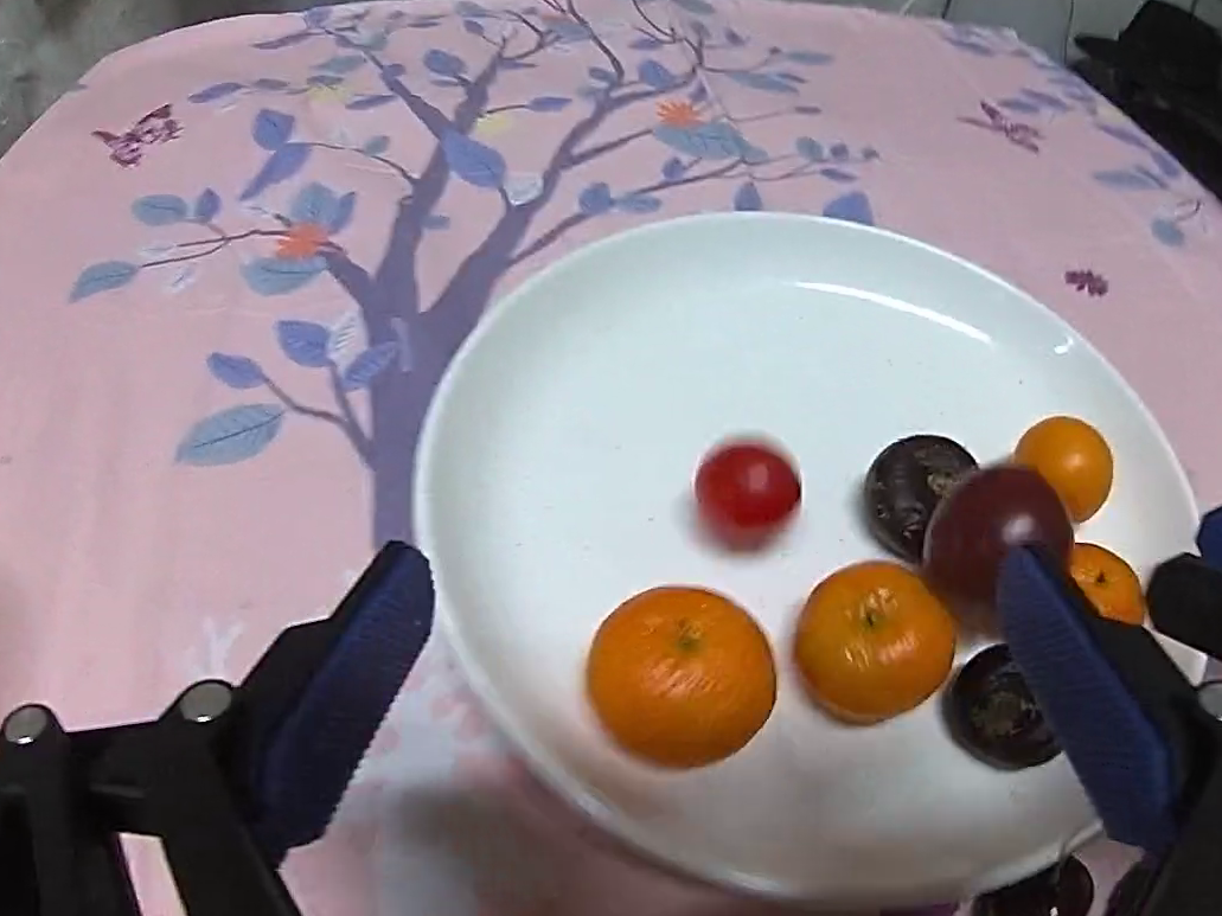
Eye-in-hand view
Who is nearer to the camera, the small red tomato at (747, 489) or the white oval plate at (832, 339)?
The small red tomato is the nearer one.
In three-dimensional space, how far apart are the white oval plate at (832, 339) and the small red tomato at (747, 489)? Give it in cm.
Looks like 10.8 cm.
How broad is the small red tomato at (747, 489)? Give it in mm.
The small red tomato at (747, 489): about 28 mm.
